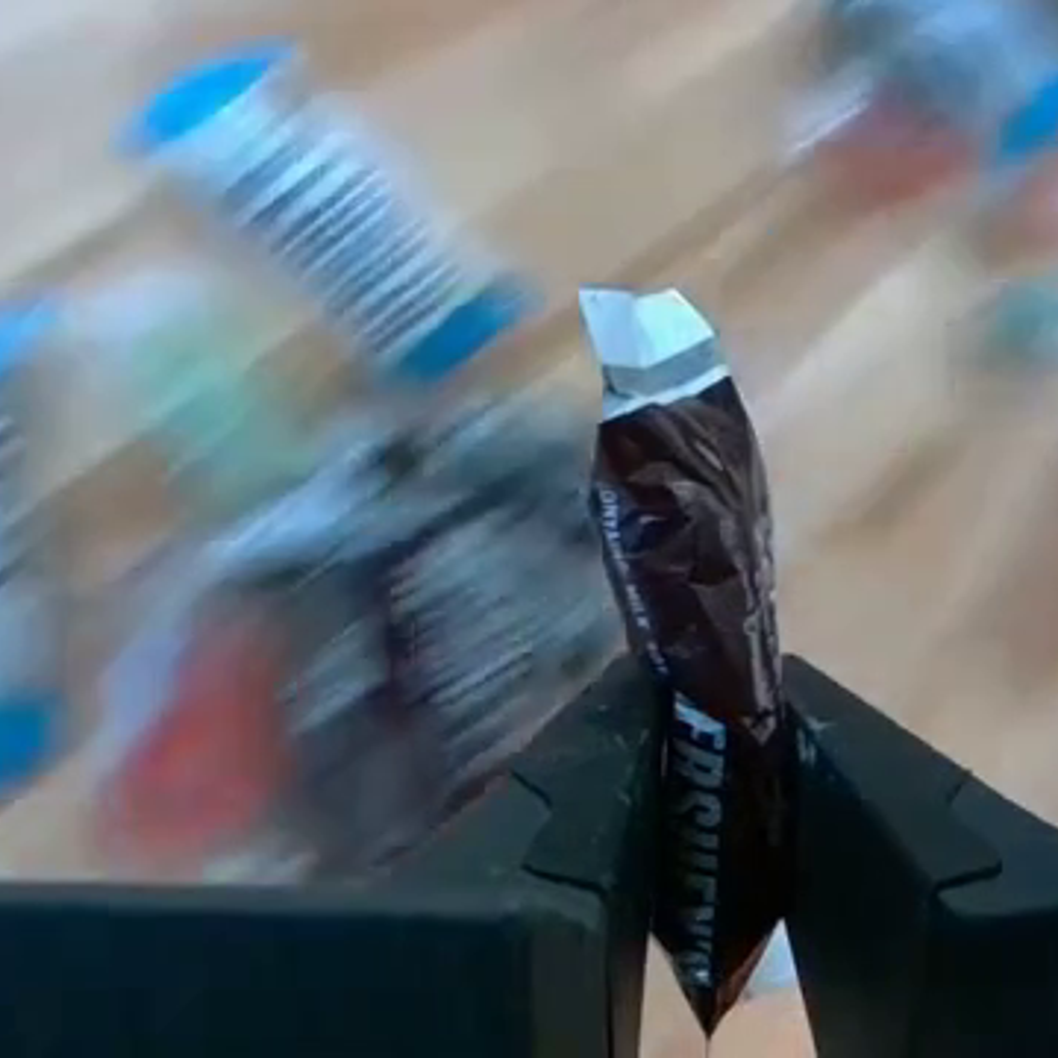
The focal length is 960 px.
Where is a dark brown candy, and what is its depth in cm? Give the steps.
Pixel: (680, 486)
Edges: (657, 296), (735, 999)
Size in pixels = sqrt((735 - 657)^2 + (999 - 296)^2) = 707 px
True size ≈ 6.7 cm
Distance = focal length * true size / size in pixels = 960 * 6.7 / 707 = 9.1 cm
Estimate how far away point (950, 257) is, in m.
0.334
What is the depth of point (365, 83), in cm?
25.4
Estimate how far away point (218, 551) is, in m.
0.195
